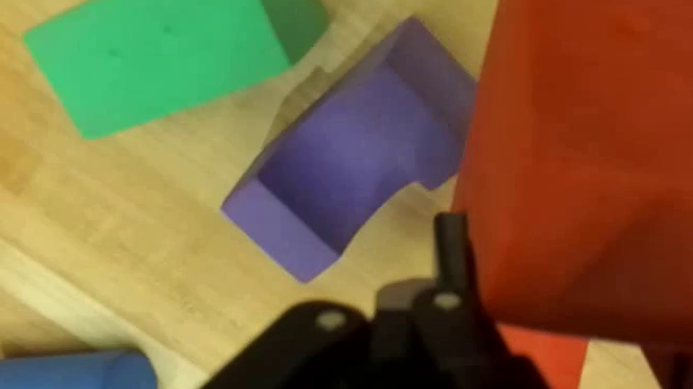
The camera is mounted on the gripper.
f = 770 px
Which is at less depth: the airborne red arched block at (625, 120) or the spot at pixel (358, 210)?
airborne red arched block at (625, 120)
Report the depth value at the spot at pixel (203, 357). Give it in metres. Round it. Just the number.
0.33
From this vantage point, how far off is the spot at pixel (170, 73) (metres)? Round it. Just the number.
0.22
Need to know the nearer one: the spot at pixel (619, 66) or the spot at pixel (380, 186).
spot at pixel (619, 66)
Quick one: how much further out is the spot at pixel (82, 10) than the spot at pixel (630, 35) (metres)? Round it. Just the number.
0.10
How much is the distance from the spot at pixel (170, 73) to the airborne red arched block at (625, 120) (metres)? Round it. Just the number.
0.15
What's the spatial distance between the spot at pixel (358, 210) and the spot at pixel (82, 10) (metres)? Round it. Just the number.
0.10
